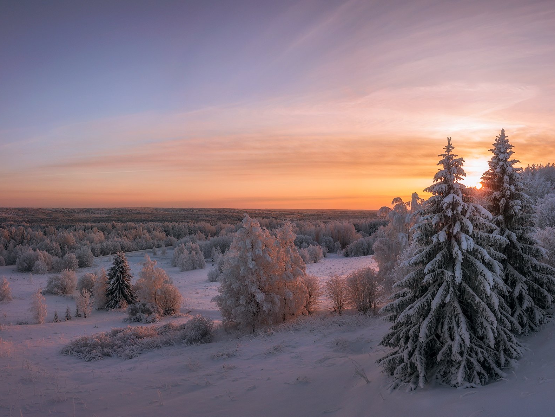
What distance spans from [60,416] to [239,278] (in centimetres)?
1188

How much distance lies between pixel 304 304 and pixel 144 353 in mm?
9653

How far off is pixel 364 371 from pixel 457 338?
3571 millimetres

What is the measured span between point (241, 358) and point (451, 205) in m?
10.7

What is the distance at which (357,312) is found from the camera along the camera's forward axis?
70.0 feet

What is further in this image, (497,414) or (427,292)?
(427,292)

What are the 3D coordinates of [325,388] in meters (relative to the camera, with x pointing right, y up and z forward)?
(1.38, -5.12, 10.09)

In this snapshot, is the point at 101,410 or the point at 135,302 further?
the point at 135,302

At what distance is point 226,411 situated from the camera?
959cm

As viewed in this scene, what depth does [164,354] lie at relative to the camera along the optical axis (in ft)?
55.7

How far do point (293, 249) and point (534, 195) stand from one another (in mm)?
17364

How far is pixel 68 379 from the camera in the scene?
13501mm

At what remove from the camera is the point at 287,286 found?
2205 centimetres

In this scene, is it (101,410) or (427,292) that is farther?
(101,410)

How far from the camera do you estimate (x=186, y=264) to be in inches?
1933

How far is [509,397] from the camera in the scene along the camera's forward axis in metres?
6.84

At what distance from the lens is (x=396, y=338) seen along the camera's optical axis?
906 cm

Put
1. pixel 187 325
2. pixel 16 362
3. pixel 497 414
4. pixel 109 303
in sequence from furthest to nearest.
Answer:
pixel 109 303 → pixel 187 325 → pixel 16 362 → pixel 497 414

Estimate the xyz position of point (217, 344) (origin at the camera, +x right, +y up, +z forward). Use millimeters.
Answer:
(-3047, -6950, 18317)

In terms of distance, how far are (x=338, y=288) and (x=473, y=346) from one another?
47.8ft

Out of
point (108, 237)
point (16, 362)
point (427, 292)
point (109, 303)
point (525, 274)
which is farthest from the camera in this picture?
point (108, 237)

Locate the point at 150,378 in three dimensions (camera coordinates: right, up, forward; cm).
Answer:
(-467, -627, 1326)

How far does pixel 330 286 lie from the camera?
22.3 metres
